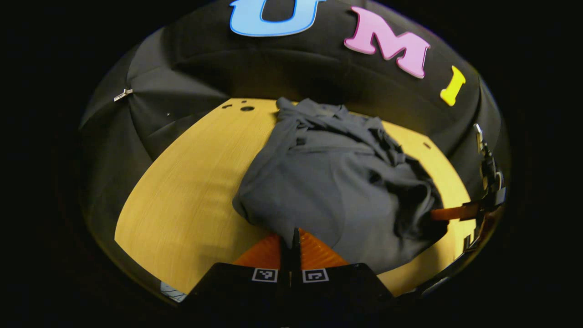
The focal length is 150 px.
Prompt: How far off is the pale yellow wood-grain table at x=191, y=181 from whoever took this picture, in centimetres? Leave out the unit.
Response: 22.0

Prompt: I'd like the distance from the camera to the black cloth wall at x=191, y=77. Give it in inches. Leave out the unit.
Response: 15.6

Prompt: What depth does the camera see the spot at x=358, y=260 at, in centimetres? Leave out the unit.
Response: 14.2

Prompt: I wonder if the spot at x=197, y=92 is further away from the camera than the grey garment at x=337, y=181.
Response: yes

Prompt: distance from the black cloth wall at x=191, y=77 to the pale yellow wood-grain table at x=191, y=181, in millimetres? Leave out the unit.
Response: 561

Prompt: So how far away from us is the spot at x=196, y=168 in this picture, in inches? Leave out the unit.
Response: 9.6

